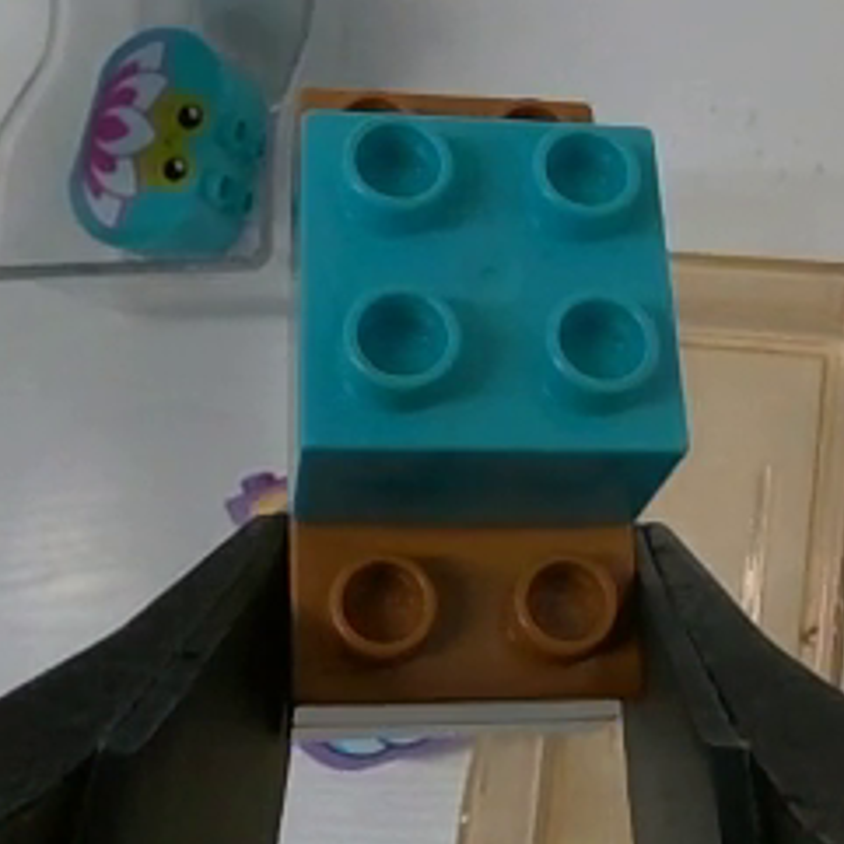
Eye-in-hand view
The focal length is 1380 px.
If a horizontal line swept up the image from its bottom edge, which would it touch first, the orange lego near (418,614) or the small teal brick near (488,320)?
the orange lego

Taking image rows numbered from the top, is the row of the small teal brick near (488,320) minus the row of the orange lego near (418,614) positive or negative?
negative

